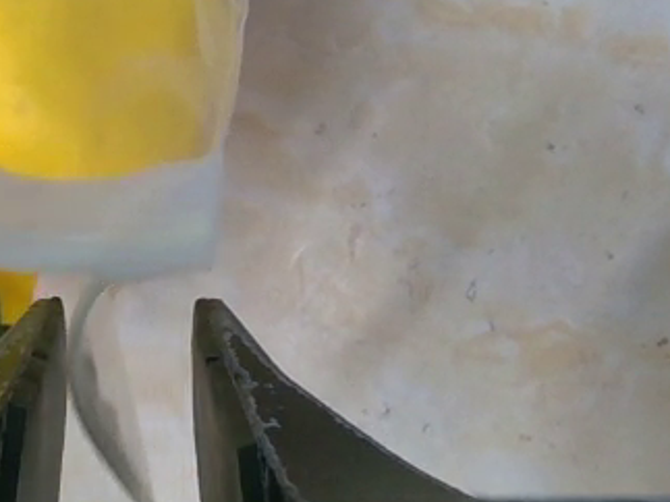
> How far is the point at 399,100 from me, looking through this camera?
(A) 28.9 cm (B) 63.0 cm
(A)
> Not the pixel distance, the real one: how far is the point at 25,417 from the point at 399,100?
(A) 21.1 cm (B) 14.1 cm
(A)
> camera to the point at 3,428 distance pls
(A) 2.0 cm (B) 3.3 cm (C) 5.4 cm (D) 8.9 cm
(D)
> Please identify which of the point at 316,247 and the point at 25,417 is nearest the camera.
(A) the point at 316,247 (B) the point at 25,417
(B)
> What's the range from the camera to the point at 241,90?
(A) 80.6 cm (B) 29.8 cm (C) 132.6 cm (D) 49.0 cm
(B)
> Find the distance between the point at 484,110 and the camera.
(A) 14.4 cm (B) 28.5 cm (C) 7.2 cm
(B)
